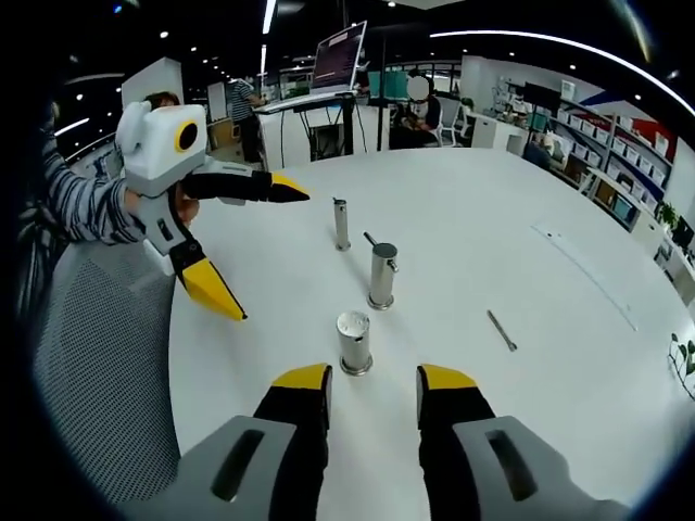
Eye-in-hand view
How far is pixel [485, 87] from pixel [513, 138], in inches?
98.3in.
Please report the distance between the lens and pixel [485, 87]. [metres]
3.603m.
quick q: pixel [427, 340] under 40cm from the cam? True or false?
True.
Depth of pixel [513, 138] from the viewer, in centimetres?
261.7cm.
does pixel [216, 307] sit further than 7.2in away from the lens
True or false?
False.
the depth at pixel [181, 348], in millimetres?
171mm.
